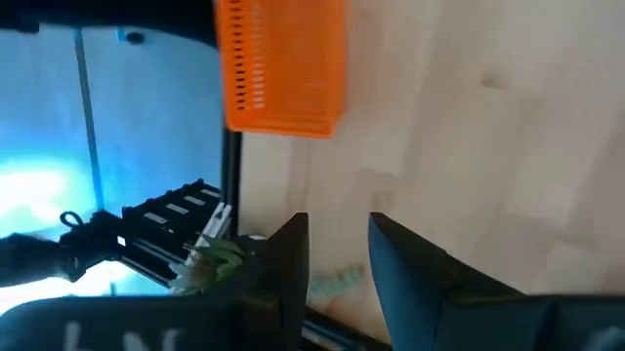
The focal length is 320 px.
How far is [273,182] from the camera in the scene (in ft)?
1.258

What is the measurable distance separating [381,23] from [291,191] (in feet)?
0.660

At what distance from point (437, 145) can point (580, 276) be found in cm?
16.1

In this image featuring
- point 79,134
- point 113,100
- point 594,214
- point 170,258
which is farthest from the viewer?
point 79,134

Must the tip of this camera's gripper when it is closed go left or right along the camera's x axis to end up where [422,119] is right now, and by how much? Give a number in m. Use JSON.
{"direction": "right", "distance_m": 0.090}

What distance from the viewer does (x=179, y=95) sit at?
3.679 ft

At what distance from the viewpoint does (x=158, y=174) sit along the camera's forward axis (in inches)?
50.68

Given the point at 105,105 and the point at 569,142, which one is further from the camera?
the point at 105,105

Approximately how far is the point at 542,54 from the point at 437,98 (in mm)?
78

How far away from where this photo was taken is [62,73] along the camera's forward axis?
1391 mm

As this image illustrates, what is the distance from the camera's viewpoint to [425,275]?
0.063 m

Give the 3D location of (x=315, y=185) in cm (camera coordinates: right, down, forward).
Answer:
(0.5, 1.4, 35.6)

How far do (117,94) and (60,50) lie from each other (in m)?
0.383

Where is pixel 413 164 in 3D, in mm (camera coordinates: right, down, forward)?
(97, -9, 299)

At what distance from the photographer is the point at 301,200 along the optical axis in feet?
1.219

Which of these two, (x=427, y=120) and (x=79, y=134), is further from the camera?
(x=79, y=134)

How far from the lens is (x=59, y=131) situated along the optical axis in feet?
4.977

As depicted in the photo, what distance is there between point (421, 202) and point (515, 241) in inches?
3.41

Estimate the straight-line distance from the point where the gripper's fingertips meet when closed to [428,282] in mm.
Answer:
49

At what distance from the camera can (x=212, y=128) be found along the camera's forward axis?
1094mm

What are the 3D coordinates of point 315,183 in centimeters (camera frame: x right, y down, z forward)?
(0.5, 1.1, 35.6)

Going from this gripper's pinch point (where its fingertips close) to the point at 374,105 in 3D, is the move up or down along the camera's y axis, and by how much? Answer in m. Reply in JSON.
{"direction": "up", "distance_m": 0.083}

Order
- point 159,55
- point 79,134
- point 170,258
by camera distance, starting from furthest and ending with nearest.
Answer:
point 79,134 > point 159,55 > point 170,258

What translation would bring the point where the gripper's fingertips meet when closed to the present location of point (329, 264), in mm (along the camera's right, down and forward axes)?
(12, 92, 271)

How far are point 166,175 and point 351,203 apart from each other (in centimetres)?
111.7

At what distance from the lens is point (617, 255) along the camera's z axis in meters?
0.247

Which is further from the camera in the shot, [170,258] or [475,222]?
[170,258]
